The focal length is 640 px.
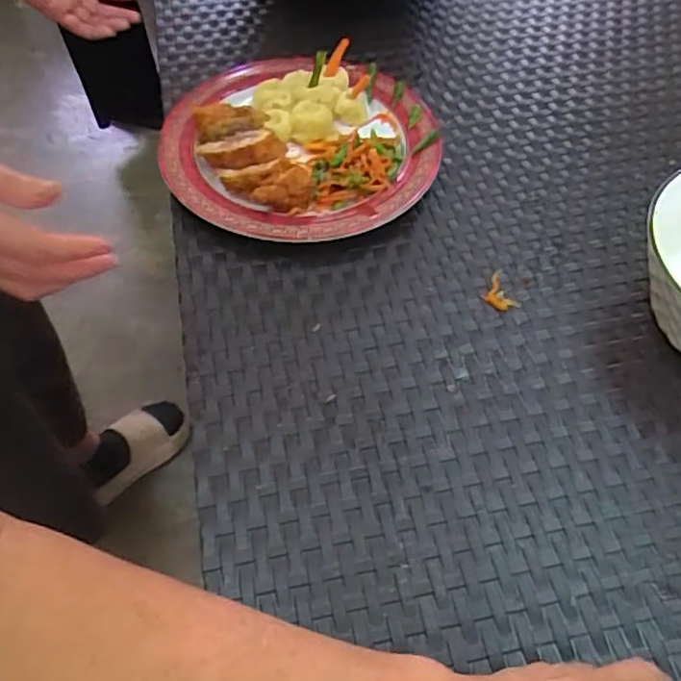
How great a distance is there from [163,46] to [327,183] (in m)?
0.28

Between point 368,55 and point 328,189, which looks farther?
point 368,55

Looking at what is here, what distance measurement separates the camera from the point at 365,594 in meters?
0.38

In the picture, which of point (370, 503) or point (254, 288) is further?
point (254, 288)

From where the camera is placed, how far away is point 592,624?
1.198ft

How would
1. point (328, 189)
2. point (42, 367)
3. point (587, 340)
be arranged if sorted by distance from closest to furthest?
1. point (587, 340)
2. point (328, 189)
3. point (42, 367)

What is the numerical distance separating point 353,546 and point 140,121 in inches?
61.80

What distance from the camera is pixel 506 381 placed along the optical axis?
46.3 cm

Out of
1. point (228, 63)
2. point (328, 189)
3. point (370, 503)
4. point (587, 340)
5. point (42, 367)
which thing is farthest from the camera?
point (42, 367)

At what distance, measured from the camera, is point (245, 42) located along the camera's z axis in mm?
700

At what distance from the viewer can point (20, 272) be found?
14.42 inches

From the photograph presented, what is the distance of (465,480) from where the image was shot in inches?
16.46

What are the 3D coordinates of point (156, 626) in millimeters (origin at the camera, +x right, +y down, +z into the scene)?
(-72, 111, 248)

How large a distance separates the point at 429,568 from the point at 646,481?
6.25 inches

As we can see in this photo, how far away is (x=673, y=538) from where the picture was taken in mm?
397

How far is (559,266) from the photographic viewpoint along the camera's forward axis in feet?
1.74

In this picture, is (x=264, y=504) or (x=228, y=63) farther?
(x=228, y=63)

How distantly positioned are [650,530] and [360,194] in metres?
0.33

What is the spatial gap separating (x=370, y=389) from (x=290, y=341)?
70mm

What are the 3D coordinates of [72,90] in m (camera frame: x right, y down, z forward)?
(-0.711, -0.662, 1.694)

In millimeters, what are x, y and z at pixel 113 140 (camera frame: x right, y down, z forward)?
(-595, -522, 1668)

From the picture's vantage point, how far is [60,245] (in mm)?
363

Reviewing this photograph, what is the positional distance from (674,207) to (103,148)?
5.063 feet
